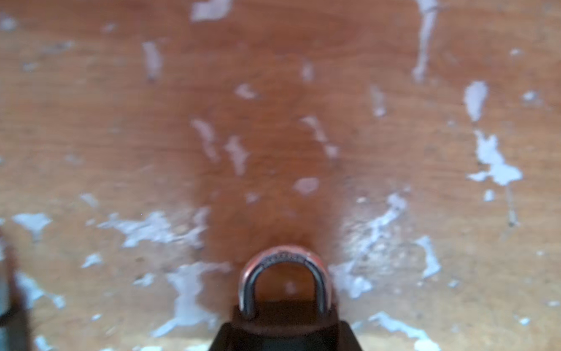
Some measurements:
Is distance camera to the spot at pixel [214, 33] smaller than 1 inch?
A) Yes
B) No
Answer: B
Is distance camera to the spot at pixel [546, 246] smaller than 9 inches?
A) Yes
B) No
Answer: A
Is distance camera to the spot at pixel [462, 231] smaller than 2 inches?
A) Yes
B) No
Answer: B
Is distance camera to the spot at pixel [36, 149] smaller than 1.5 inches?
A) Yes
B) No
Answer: B
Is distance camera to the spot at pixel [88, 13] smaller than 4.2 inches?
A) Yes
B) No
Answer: A
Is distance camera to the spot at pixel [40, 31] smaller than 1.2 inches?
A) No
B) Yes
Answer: A
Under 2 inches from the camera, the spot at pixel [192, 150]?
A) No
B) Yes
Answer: A
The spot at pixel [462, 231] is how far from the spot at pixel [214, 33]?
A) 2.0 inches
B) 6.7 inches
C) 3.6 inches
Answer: C
